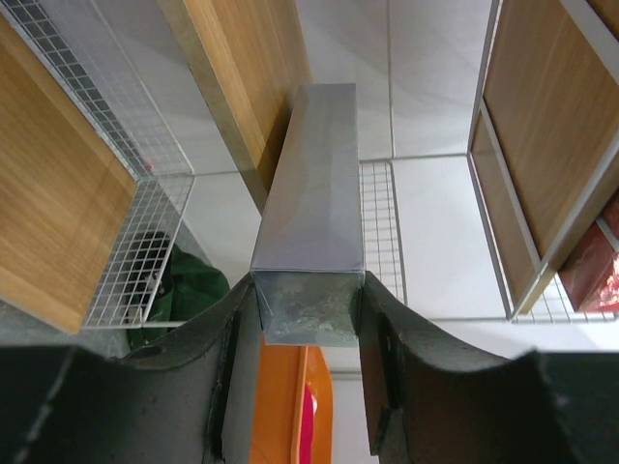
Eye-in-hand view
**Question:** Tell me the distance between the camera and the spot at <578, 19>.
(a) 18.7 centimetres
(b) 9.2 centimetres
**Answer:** a

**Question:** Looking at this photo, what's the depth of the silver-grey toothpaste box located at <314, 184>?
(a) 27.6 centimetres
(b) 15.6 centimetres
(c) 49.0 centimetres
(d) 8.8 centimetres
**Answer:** b

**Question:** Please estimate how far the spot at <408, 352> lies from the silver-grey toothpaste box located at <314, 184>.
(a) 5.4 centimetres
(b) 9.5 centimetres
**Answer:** b

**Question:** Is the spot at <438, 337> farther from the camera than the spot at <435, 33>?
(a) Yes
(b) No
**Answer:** b

